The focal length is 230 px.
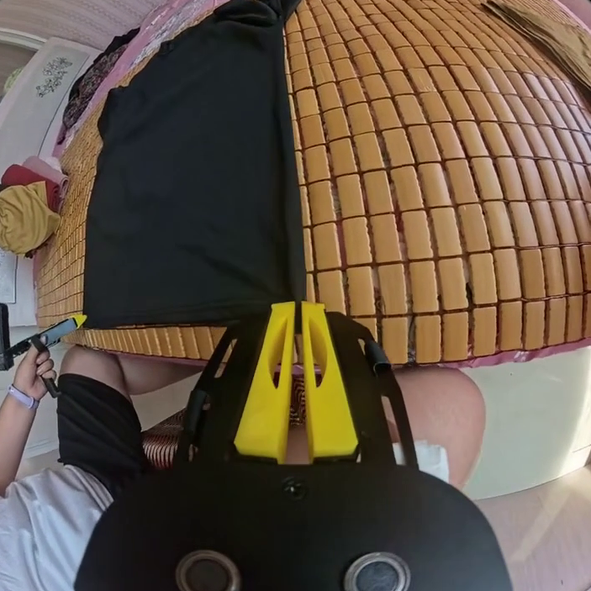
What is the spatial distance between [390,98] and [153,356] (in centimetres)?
43.4

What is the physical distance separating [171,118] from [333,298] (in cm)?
34.3

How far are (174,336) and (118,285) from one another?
132 mm

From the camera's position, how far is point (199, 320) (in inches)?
9.69

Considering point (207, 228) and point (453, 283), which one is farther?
point (207, 228)

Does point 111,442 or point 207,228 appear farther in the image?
point 111,442

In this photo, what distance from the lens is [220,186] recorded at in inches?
9.29

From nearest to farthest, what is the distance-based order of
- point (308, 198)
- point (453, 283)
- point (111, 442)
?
point (453, 283) < point (308, 198) < point (111, 442)

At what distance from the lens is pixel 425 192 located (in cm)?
17.2

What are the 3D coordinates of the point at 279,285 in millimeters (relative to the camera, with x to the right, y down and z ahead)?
(-14, -9, 212)

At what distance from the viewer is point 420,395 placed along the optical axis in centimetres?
18.1

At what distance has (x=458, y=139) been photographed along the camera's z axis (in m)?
0.16

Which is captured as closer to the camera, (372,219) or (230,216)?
(372,219)

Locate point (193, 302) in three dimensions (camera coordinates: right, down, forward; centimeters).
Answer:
(-11.3, 0.7, 24.7)

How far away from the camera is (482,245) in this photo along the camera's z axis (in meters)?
0.15

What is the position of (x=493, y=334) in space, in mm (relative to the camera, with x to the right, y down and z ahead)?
(163, 30, 151)

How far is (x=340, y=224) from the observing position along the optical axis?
0.20m

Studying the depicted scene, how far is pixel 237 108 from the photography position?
0.746ft

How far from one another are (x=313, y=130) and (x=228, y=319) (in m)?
0.21

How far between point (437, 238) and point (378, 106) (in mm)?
145

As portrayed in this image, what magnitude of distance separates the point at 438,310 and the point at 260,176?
0.21 m

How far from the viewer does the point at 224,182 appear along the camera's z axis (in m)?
0.23

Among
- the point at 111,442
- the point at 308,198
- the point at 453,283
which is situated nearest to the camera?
the point at 453,283
